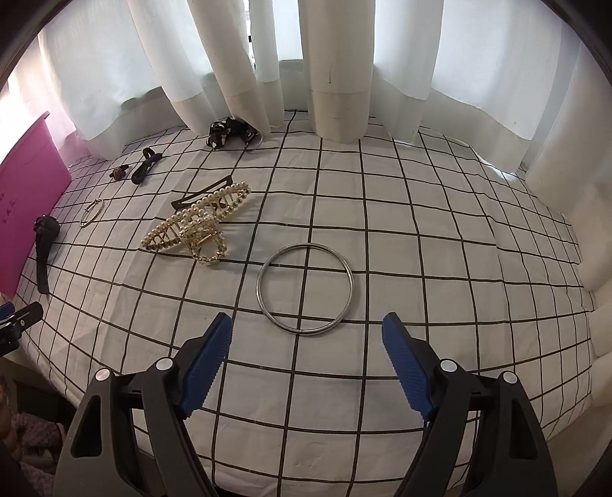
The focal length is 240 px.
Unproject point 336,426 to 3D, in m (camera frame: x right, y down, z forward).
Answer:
(0.019, 0.105, 0.122)

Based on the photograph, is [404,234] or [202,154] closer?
[404,234]

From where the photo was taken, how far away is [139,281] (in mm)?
174

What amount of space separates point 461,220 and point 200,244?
0.798 ft

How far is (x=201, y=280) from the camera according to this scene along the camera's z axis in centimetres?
17.6

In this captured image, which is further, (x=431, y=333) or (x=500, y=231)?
(x=500, y=231)

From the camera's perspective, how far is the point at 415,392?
6.9 centimetres

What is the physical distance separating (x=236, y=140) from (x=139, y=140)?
244 millimetres

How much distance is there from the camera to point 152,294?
169 mm

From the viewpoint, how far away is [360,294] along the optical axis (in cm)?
16.7

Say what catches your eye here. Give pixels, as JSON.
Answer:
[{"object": "plain silver ring bangle", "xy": [306, 289]}, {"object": "dark flat clip", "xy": [202, 193]}]

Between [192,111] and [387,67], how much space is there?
26.7cm

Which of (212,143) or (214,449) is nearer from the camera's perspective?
(214,449)

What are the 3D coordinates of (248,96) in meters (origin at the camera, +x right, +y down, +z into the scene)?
(-0.068, -0.190, 0.217)

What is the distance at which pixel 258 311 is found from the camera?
0.163m

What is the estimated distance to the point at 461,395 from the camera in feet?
0.177

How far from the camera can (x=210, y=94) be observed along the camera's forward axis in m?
0.279

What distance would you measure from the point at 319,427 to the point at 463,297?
148 mm
